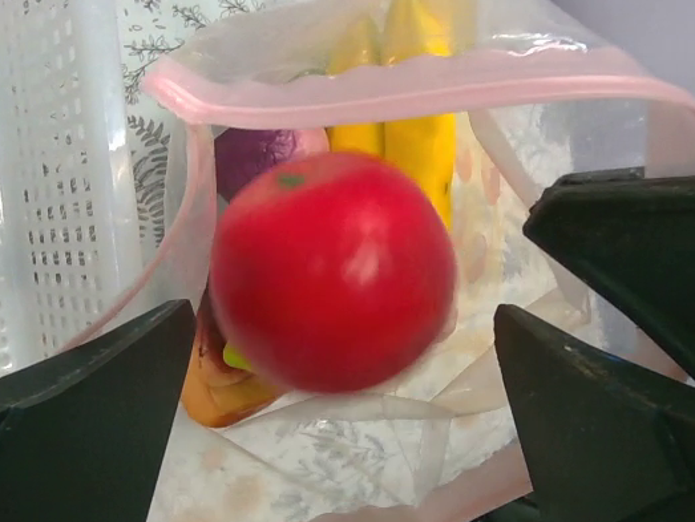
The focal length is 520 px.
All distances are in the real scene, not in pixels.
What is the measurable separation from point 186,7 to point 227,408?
0.816 ft

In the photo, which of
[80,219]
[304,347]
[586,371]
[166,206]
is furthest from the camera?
[166,206]

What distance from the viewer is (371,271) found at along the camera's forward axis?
0.519 feet

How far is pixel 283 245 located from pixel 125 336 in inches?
2.38

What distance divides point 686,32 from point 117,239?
1.728 ft

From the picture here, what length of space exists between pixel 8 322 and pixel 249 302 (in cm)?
17.7

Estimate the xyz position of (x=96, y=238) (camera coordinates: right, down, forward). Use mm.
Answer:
(-103, -9, 212)

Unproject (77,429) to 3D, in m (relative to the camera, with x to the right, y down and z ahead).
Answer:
(-0.046, 0.029, 0.088)

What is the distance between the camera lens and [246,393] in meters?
0.21

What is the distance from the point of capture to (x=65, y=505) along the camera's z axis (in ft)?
0.28

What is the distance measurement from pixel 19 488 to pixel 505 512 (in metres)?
0.48

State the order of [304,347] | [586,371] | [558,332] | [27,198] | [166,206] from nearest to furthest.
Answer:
[586,371]
[558,332]
[304,347]
[27,198]
[166,206]

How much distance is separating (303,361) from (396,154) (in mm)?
130

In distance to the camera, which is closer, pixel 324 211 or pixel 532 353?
pixel 532 353

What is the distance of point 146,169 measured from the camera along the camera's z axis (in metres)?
0.31

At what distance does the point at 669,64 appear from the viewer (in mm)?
493

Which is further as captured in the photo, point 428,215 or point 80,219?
point 80,219

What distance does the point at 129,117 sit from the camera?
0.30 metres

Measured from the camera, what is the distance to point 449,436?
46.8cm

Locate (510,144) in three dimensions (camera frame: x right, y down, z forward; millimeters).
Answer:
(158, -113, 499)

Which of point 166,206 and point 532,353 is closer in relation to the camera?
point 532,353

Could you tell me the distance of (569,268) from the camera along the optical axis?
11.2 cm

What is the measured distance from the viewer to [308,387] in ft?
0.56
